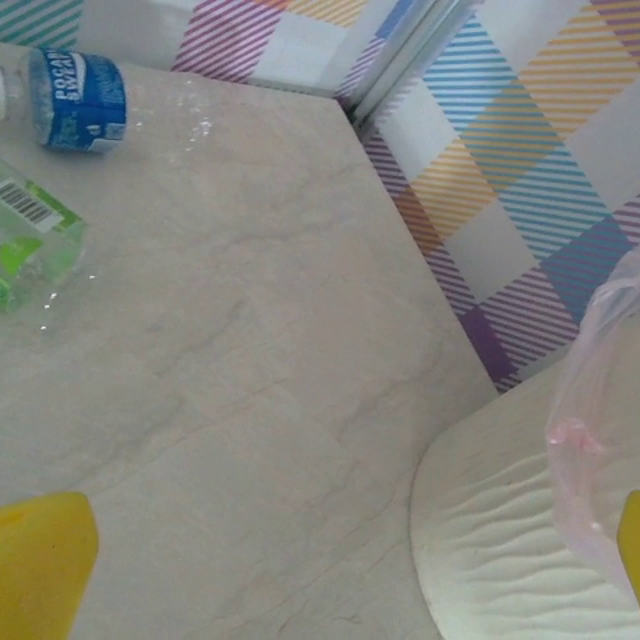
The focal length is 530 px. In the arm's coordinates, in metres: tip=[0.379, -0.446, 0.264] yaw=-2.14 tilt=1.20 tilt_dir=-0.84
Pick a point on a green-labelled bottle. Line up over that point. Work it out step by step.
Green-labelled bottle: pixel (2, 228)
Spot straight below the gripper: below the picture
Error right in the picture ≈ -0.099 m
Error up in the picture ≈ 0.173 m
Picture right, in the arm's axes = (cos(yaw), sin(yaw)) = (cos(-2.14), sin(-2.14)) = (-0.539, -0.842)
Picture up, in the arm's axes = (-sin(yaw), cos(yaw)) = (0.842, -0.539)
Move = error right · picture right + error up · picture up = -0.099 · (-0.539, -0.842) + 0.173 · (0.842, -0.539) = (0.199, -0.010) m
Target = tip + move = (0.379, -0.446) + (0.199, -0.010) = (0.578, -0.456) m
Distance to move = √(0.199² + (-0.010)²) = 0.199 m
Lined up before the move (within 0.02 m)? 0.199 ≥ 0.02, so no
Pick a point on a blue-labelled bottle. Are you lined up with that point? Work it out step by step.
Blue-labelled bottle: pixel (74, 96)
Spot straight below the gripper: below the picture
Error right in the picture ≈ -0.102 m
Error up in the picture ≈ 0.290 m
Picture right, in the arm's axes = (cos(yaw), sin(yaw)) = (cos(-2.14), sin(-2.14)) = (-0.539, -0.842)
Picture up, in the arm's axes = (-sin(yaw), cos(yaw)) = (0.842, -0.539)
Move = error right · picture right + error up · picture up = -0.102 · (-0.539, -0.842) + 0.290 · (0.842, -0.539) = (0.299, -0.070) m
Target = tip + move = (0.379, -0.446) + (0.299, -0.070) = (0.678, -0.516) m
Distance to move = √(0.299² + (-0.070)²) = 0.307 m
Lined up (within 0.02 m)? 0.307 ≥ 0.02, so no
